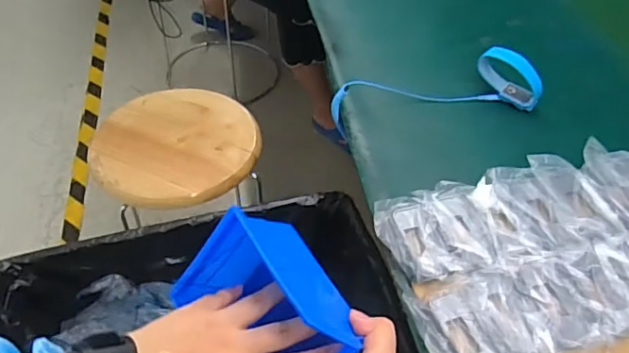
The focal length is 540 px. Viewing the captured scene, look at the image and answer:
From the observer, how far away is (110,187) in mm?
889

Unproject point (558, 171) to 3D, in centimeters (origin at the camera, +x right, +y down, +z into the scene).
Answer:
(23.3, -0.5, 52.1)

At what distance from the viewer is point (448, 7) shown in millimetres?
757

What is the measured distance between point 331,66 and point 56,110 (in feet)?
4.07

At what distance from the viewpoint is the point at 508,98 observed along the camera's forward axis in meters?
0.60

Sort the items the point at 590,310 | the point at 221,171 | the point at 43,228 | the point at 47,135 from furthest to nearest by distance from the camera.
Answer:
the point at 47,135, the point at 43,228, the point at 221,171, the point at 590,310

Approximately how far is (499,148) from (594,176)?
10.9 centimetres

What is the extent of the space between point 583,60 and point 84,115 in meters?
1.41

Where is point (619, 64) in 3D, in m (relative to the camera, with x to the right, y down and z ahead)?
(0.362, -0.133, 0.648)

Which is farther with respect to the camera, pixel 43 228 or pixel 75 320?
pixel 43 228

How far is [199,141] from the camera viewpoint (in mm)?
971

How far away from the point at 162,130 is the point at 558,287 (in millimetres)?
737

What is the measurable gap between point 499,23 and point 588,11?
0.13 meters

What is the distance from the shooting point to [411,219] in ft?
1.59

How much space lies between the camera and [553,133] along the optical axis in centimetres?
58.9

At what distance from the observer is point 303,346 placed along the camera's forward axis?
414mm

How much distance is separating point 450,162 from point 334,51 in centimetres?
20.6

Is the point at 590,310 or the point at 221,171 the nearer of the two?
the point at 590,310

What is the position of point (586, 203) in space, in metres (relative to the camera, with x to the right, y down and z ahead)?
(0.248, 0.025, 0.497)

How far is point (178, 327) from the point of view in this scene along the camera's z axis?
0.41m

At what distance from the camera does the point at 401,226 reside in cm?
48.0

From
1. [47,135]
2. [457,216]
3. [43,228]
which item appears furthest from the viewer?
[47,135]
